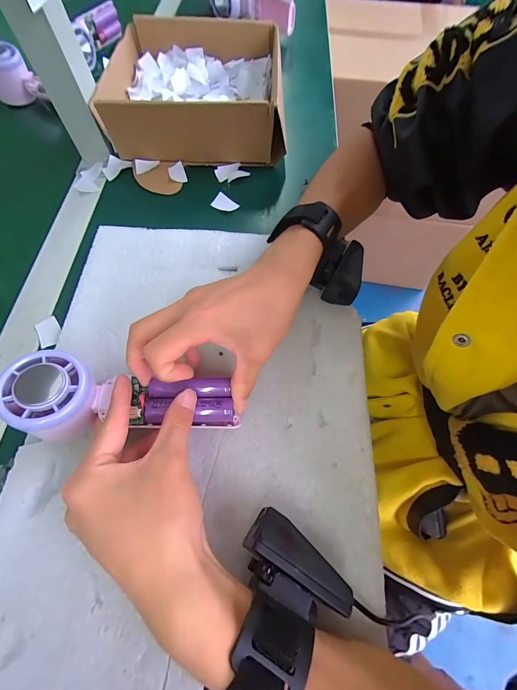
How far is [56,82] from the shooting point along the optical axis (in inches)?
12.55

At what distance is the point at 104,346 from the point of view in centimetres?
28.0

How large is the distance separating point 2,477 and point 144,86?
1.601 ft

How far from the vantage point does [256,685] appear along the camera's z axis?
0.443ft

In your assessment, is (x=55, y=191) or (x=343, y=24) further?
(x=343, y=24)

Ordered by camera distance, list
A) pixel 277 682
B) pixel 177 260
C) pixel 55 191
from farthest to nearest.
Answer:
pixel 55 191 → pixel 177 260 → pixel 277 682

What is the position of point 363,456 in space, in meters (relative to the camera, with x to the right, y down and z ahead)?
(0.084, 0.089, 0.241)

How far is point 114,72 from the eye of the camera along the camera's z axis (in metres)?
0.408

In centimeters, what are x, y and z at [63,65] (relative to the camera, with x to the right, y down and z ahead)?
(-19.8, -28.4, 30.5)

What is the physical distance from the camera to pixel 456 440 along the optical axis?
263mm

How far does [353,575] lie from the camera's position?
21.5cm

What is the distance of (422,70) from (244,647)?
0.399m

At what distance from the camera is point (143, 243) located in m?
0.328

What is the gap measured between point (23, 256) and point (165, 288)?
1.742 ft

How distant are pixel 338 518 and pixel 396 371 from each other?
220 mm

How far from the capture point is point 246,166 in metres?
0.388

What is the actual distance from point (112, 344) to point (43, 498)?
129mm

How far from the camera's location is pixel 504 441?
21.1 centimetres

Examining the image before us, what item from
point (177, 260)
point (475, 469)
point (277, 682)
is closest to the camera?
point (277, 682)

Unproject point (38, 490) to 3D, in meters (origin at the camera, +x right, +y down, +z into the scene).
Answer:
(-0.166, 0.109, 0.232)

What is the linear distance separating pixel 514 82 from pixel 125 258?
34.9cm

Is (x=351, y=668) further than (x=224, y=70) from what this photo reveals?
No

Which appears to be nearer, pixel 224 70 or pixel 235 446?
pixel 235 446
